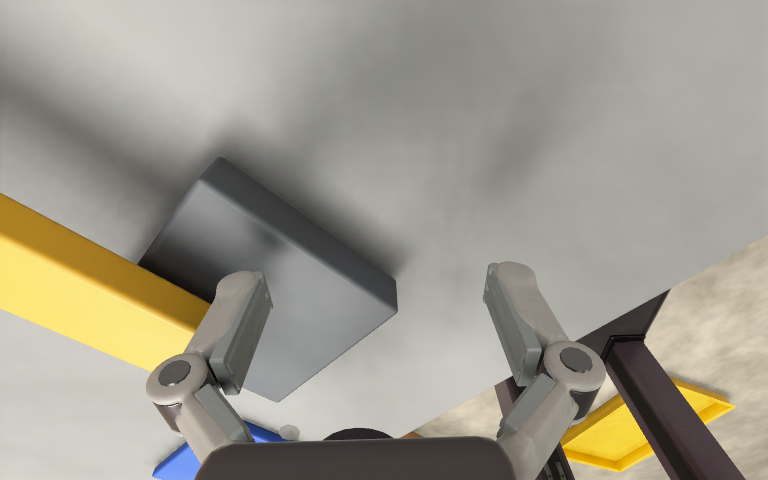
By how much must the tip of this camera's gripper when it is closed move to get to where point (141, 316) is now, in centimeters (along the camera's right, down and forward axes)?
(-7.1, 0.9, -0.9)

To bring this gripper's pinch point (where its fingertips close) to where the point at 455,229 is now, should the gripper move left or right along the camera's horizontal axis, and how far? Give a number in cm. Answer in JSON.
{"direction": "right", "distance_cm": 3.3}

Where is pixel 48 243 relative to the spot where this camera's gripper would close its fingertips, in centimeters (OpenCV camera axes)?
(-9.1, -1.3, -1.8)

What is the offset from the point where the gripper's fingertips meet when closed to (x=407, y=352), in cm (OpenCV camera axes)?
(1.5, 4.8, 8.3)

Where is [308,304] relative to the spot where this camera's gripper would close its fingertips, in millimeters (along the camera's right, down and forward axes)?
(-28, 12, 28)

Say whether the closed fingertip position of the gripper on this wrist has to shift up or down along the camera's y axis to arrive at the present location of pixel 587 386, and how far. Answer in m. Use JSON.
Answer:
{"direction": "down", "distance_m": 0.017}

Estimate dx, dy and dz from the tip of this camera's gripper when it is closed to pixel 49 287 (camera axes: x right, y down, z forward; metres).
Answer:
(-0.093, -0.001, -0.016)

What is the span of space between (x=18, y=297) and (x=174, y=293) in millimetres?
40

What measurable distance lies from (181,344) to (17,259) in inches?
1.89

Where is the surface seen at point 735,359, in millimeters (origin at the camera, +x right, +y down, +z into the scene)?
(1510, 513, 1566)

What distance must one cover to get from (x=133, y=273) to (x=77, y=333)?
0.027m

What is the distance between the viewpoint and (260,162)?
5.43 inches

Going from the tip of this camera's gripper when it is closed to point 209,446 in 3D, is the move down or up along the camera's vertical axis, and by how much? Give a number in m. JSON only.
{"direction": "down", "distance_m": 0.026}

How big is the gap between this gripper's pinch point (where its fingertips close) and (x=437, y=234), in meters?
0.049

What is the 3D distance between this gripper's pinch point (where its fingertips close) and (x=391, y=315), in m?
0.037

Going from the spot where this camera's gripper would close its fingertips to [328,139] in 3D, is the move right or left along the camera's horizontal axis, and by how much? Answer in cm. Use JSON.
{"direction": "left", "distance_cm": 1.8}

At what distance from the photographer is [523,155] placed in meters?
0.138

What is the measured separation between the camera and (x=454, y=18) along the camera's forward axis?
0.112 m

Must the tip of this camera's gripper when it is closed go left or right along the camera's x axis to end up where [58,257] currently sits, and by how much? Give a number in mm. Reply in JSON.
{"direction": "left", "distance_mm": 88}

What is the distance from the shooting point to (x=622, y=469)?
2009mm
